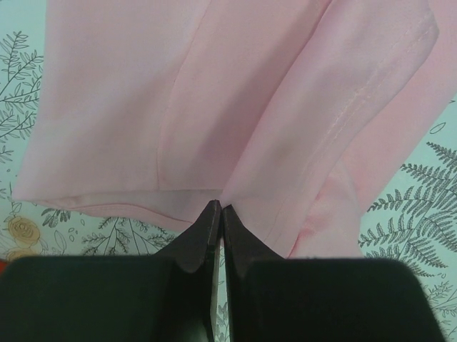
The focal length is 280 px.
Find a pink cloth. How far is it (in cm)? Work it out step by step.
Pixel: (180, 105)
Endpoints: (34, 128), (425, 128)
Size in the image = 425 - 34 = 391 px
Real size ≈ 24.7 cm
Depth = focal length * real size / size in the image = 280 * 24.7 / 391 = 17.7 cm
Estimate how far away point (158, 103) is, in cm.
17.5
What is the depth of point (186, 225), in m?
0.217
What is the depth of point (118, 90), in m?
0.169
